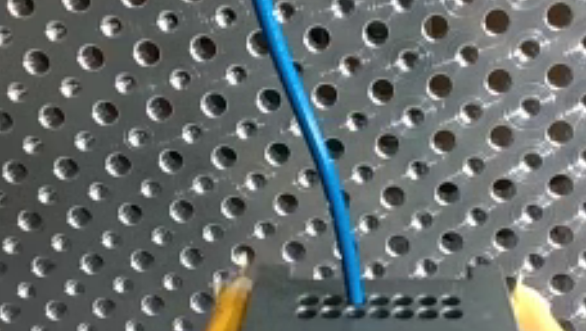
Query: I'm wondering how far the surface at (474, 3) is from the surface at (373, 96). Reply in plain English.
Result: The vector from the surface at (373, 96) to the surface at (474, 3) has a length of 46 millimeters.
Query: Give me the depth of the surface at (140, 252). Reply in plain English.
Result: The image puts the surface at (140, 252) at a depth of 310 millimeters.
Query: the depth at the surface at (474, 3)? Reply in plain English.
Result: The distance from the camera to the surface at (474, 3) comes out to 252 millimeters.
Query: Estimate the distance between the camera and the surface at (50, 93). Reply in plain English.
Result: The surface at (50, 93) is at a depth of 288 millimeters.
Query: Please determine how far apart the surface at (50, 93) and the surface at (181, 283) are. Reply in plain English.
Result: A string stretched from the surface at (50, 93) to the surface at (181, 283) would measure 86 millimeters.
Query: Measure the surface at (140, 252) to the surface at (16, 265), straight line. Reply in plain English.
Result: The actual distance between the surface at (140, 252) and the surface at (16, 265) is close to 49 millimeters.
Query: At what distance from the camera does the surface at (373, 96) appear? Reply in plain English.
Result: From the viewpoint of this photo, the surface at (373, 96) is 270 millimeters away.
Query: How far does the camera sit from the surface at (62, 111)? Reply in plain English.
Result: The distance between the lens and the surface at (62, 111) is 295 millimeters.
